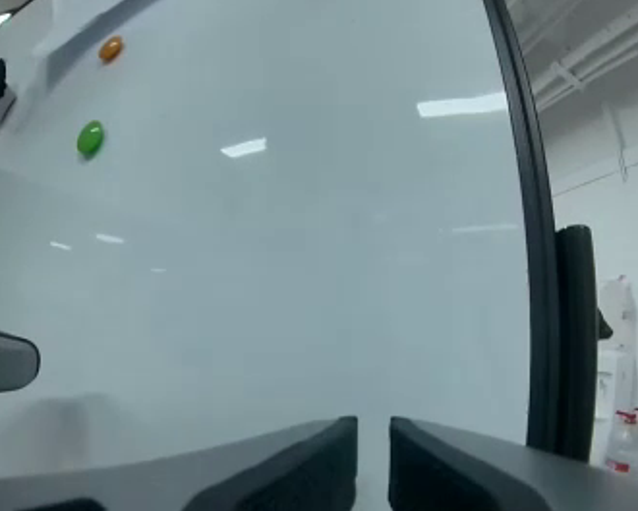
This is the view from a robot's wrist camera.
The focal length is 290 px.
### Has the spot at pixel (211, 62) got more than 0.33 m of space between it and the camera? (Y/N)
N

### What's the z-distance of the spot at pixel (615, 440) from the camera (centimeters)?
97.5 cm

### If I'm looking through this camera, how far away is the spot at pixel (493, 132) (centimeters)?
16.4 cm

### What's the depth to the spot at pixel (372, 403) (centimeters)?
14.6 cm

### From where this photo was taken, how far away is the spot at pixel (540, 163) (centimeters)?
15.3 cm

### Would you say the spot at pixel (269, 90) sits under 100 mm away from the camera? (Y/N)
N

